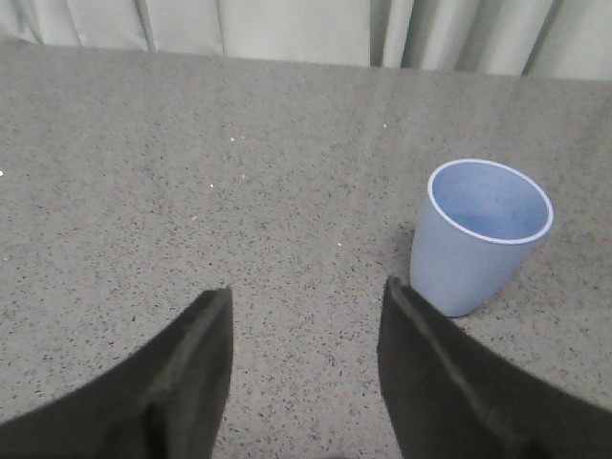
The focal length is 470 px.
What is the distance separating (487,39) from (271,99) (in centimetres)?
31.7

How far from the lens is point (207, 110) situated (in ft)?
1.73

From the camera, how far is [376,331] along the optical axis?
13.67 inches

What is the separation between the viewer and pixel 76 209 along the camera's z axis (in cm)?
40.9

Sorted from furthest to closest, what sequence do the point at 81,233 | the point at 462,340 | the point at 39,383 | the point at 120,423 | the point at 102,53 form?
the point at 102,53
the point at 81,233
the point at 39,383
the point at 462,340
the point at 120,423

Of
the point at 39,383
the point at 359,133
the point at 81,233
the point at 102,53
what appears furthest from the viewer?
the point at 102,53

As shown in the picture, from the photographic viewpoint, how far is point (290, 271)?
381 mm

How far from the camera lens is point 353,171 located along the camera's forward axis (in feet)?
1.55

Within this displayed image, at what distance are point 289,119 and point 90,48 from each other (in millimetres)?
287

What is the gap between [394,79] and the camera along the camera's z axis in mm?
613

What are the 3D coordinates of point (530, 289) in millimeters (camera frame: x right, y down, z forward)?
(182, 66, 385)

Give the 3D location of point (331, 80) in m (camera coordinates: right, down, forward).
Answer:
(0.031, -0.162, 0.598)

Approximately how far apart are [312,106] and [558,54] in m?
0.37

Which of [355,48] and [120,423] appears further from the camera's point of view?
[355,48]

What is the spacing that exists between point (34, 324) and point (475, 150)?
1.448ft

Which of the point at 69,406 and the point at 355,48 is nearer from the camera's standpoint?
the point at 69,406

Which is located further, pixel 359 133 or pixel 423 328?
pixel 359 133

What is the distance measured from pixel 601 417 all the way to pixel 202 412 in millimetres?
67

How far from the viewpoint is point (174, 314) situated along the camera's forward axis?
0.34 m

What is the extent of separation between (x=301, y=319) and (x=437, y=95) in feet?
1.22

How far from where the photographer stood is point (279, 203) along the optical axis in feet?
1.42

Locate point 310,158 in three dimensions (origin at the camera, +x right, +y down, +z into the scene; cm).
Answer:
(0.4, -5.2, 48.4)

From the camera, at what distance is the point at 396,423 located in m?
0.11
